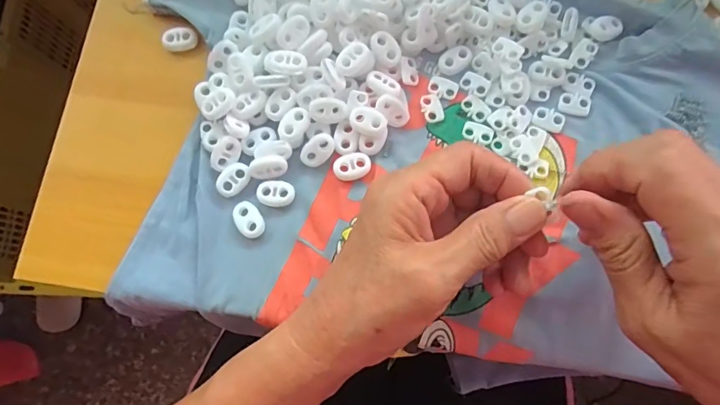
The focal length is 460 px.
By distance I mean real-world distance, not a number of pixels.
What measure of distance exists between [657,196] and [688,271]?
3.0 centimetres

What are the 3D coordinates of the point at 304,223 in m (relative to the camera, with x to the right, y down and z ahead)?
(-0.033, 0.013, 0.277)

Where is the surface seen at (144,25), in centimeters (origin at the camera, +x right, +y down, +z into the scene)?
(-14.4, -11.9, 31.0)

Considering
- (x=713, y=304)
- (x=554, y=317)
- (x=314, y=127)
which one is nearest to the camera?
(x=713, y=304)

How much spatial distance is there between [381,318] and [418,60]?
0.174 meters

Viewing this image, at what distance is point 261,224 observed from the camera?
0.899 ft

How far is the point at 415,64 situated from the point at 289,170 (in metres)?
0.104

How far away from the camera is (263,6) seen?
288mm

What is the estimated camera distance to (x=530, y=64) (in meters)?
0.287

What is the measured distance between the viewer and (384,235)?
8.13 inches

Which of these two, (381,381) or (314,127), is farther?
(381,381)

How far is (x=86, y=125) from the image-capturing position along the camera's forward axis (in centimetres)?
29.6

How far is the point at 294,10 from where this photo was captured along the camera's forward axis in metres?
0.281

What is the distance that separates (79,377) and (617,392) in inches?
33.15

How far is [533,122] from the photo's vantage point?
0.918 feet

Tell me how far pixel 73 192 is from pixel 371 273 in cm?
20.7

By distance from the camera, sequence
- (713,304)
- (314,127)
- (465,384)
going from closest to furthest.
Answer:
(713,304) → (314,127) → (465,384)

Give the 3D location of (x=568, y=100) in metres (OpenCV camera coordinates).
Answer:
(0.128, -0.063, 0.281)

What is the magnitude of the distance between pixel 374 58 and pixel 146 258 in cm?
18.2

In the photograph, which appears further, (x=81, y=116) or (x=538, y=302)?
(x=81, y=116)

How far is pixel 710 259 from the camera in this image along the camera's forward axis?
0.165 m

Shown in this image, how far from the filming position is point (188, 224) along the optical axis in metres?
0.278

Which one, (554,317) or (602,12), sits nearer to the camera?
(554,317)
